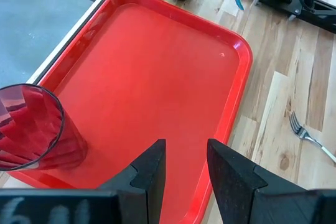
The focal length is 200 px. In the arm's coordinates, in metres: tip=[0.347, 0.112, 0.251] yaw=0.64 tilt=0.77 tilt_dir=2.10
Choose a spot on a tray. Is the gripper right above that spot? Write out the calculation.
Tray: pixel (176, 87)
Where the gripper would land: (160, 185)
Error right in the picture: about 0.029 m
Error up in the picture: about 0.196 m
Picture right, in the arm's axes = (cos(yaw), sin(yaw)) = (cos(0.64), sin(0.64)) = (0.802, 0.597)
Picture up, in the arm's axes = (-sin(yaw), cos(yaw)) = (-0.597, 0.802)
Move = error right * picture right + error up * picture up = 0.029 * (0.802, 0.597) + 0.196 * (-0.597, 0.802) = (-0.094, 0.175) m
Target = tip + move = (0.347, 0.112) + (-0.094, 0.175) = (0.253, 0.287) m
Distance to move = sqrt((-0.094)^2 + 0.175^2) = 0.199 m
Lined up (within 0.02 m)? 0.199 >= 0.02, so no
